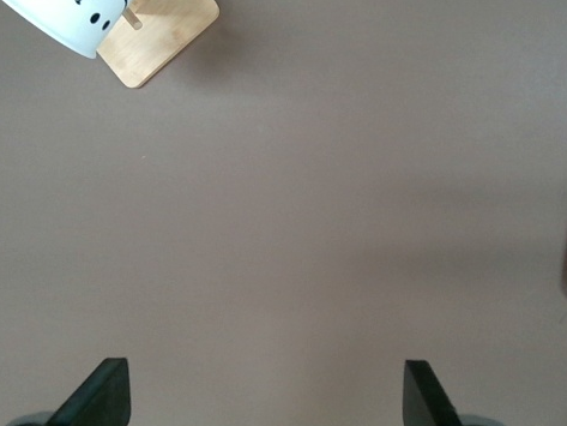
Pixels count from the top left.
The surface at column 517, row 27 and the surface at column 486, row 405 are 20.6in apart.
The surface at column 8, row 352 appears at a camera distance of 27.8in.
For the surface at column 486, row 405 versus the surface at column 517, row 27, closer to the camera is the surface at column 517, row 27.
The real-world distance between the surface at column 302, row 34 and the surface at column 180, row 395 is approximately 21.4in.
